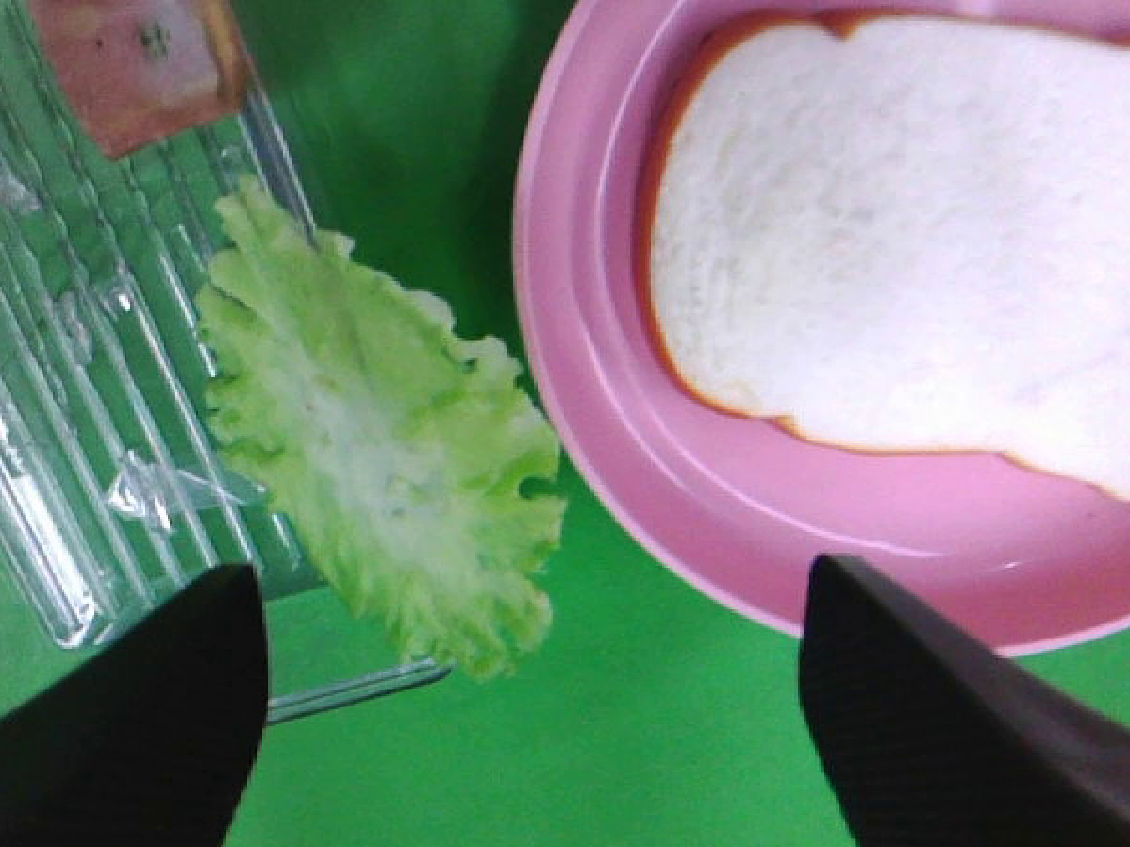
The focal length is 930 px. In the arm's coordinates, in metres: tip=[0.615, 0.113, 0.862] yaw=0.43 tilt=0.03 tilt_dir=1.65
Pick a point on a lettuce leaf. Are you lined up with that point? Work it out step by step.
Lettuce leaf: pixel (393, 436)
Spot straight below the gripper: (522, 457)
Gap right in the picture ≈ -0.025 m
Gap up in the picture ≈ -0.002 m
Picture right, in the arm's axes = (cos(yaw), sin(yaw)) = (cos(0.43), sin(0.43)) = (0.909, 0.417)
Picture up, in the arm's axes = (-sin(yaw), cos(yaw)) = (-0.417, 0.909)
Move = gap right · picture right + gap up · picture up = -0.025 · (0.909, 0.417) + (-0.002) · (-0.417, 0.909) = (-0.022, -0.012) m
New position = tip + move = (0.615, 0.113) + (-0.022, -0.012) = (0.593, 0.101) m
Length of the move = √((-0.022)² + (-0.012)²) = 0.025 m
Lined up (within 0.02 m)? 0.025 ≥ 0.02, so no
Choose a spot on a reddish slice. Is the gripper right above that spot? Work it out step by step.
Reddish slice: pixel (142, 44)
Spot straight below the gripper: (522, 457)
Gap right in the picture ≈ -0.089 m
Gap up in the picture ≈ 0.070 m
Picture right, in the arm's axes = (cos(yaw), sin(yaw)) = (cos(0.43), sin(0.43)) = (0.909, 0.417)
Picture up, in the arm's axes = (-sin(yaw), cos(yaw)) = (-0.417, 0.909)
Move = gap right · picture right + gap up · picture up = -0.089 · (0.909, 0.417) + 0.070 · (-0.417, 0.909) = (-0.110, 0.027) m
New position = tip + move = (0.615, 0.113) + (-0.110, 0.027) = (0.505, 0.140) m
Length of the move = √((-0.110)² + 0.027²) = 0.113 m
Lined up (within 0.02 m)? 0.113 ≥ 0.02, so no
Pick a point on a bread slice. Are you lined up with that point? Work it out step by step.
Bread slice: pixel (887, 257)
Spot straight below the gripper: (522, 457)
Gap right in the picture ≈ 0.082 m
Gap up in the picture ≈ 0.028 m
Picture right, in the arm's axes = (cos(yaw), sin(yaw)) = (cos(0.43), sin(0.43)) = (0.909, 0.417)
Picture up, in the arm's axes = (-sin(yaw), cos(yaw)) = (-0.417, 0.909)
Move = gap right · picture right + gap up · picture up = 0.082 · (0.909, 0.417) + 0.028 · (-0.417, 0.909) = (0.063, 0.060) m
New position = tip + move = (0.615, 0.113) + (0.063, 0.060) = (0.678, 0.173) m
Length of the move = √(0.063² + 0.060²) = 0.087 m
Lined up (within 0.02 m)? 0.087 ≥ 0.02, so no
